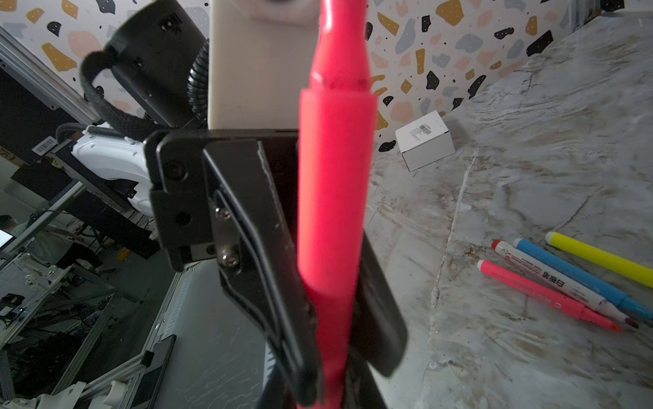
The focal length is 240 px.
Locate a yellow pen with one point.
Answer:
(609, 260)

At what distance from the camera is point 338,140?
0.165ft

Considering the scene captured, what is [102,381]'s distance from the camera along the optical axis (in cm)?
61.5

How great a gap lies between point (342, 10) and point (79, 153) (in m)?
0.389

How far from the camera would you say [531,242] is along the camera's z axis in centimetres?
31.4

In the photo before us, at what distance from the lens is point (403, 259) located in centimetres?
39.7

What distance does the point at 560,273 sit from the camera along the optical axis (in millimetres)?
268

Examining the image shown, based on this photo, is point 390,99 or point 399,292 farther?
point 390,99

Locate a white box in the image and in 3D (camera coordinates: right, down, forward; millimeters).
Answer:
(425, 140), at (191, -115, 475)

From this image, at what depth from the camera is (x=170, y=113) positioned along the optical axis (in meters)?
0.158

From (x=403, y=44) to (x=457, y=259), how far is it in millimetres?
456

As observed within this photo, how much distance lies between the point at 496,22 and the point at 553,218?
462 mm

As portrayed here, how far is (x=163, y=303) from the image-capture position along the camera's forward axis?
74.2 cm

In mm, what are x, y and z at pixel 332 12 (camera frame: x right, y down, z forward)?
(1, -34, 46)

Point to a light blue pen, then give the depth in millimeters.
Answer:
(579,273), 260 millimeters

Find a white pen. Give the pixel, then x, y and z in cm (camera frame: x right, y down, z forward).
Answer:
(547,278), at (24.2, 7.6, 27.2)

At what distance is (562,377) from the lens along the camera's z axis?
9.07 inches

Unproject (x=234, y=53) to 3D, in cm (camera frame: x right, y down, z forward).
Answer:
(-3.6, -5.5, 9.4)

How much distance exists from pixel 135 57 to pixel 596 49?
0.700 metres

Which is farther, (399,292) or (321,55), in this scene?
(399,292)

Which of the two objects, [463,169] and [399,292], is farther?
[463,169]
